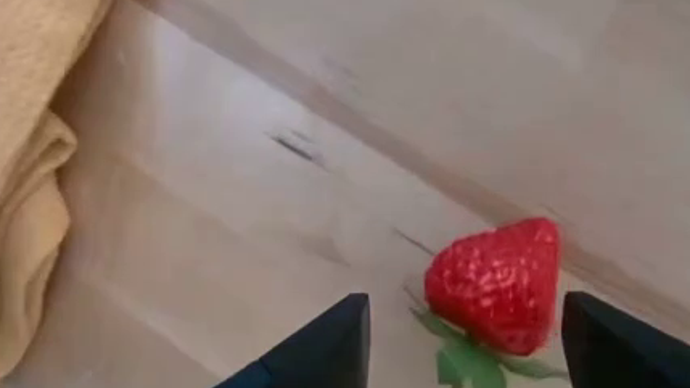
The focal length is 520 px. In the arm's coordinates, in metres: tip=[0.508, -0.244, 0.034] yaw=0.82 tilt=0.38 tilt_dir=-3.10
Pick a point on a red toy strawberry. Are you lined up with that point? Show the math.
Red toy strawberry: at (489, 277)
Spot straight below the gripper: (480, 305)
Error right in the image ≈ 0.002 m
Error up in the image ≈ 0.006 m
Image right, in the arm's axes = (cos(yaw), sin(yaw)) = (cos(0.82), sin(0.82)) = (0.682, 0.731)
Image up, in the arm's axes = (-sin(yaw), cos(yaw)) = (-0.731, 0.682)
Move = error right × image right + error up × image up = 0.002 × (0.682, 0.731) + 0.006 × (-0.731, 0.682) = (-0.003, 0.006) m
New position = tip + move = (0.508, -0.244) + (-0.003, 0.006) = (0.505, -0.238) m
Length of the move = √((-0.003)² + 0.006²) = 0.007 m
Lined up (within 0.02 m)? 0.007 < 0.02, so yes
